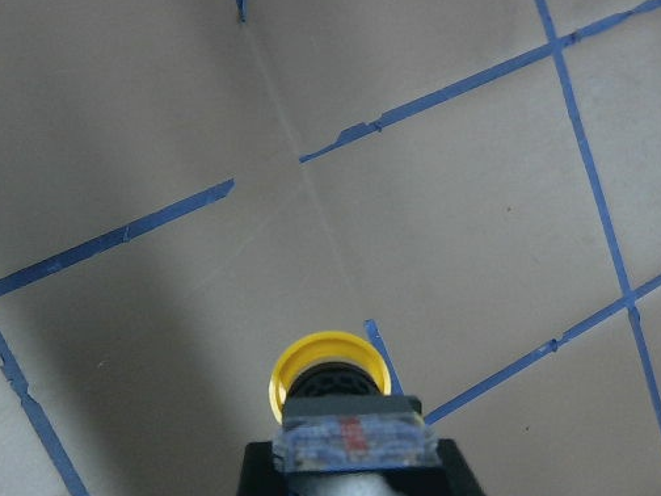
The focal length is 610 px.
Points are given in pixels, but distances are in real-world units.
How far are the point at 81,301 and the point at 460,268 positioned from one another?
295 mm

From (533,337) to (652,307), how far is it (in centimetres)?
14.0

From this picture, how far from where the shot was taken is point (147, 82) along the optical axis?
40.6 centimetres

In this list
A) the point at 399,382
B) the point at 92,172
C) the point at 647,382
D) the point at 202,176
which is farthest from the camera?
the point at 647,382

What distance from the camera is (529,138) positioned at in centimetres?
52.4

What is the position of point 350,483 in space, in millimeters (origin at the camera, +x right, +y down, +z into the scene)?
(4, 48, 124)

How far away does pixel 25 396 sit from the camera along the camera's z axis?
38.9 cm

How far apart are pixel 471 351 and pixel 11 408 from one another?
13.90 inches

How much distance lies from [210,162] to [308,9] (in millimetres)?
133

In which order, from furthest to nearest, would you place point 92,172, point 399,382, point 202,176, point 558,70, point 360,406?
point 558,70
point 399,382
point 202,176
point 92,172
point 360,406

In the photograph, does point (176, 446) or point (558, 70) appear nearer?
point (176, 446)

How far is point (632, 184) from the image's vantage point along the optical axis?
571 mm

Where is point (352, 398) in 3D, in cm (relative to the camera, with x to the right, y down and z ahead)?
(0.5, 3.7, 15.1)

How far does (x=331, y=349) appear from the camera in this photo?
18.6 cm

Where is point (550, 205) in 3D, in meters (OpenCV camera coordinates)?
(0.190, -0.037, 0.538)

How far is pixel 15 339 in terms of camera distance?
38.5 cm

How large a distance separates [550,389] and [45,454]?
0.418 m

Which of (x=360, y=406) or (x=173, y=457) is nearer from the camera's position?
(x=360, y=406)

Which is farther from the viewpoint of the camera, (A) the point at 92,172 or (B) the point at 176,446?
(B) the point at 176,446

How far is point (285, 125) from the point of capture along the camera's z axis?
443 millimetres

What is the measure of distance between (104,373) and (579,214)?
417 mm

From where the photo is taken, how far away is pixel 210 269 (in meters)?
0.430

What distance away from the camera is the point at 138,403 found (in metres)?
0.417
